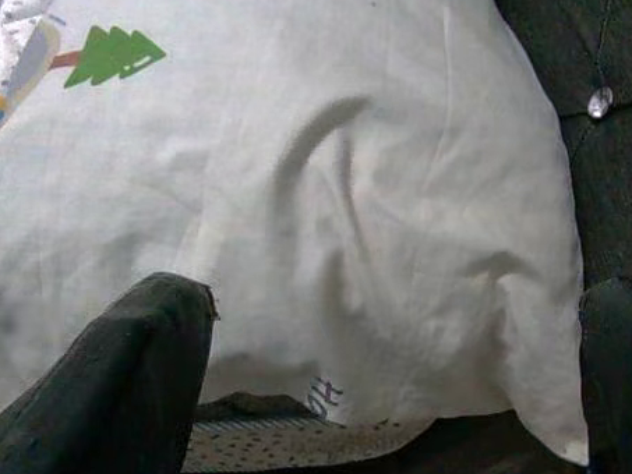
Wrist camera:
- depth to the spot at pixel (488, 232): 27.4 cm.
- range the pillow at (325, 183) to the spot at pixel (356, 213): 2.0 cm.
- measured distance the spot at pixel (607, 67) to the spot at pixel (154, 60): 25.4 cm.
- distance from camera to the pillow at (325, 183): 26.2 cm.
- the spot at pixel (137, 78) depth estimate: 27.5 cm.
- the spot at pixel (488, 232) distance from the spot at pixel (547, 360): 8.3 cm.
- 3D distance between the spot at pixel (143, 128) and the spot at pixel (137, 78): 2.8 cm.
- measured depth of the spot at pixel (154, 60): 27.9 cm.
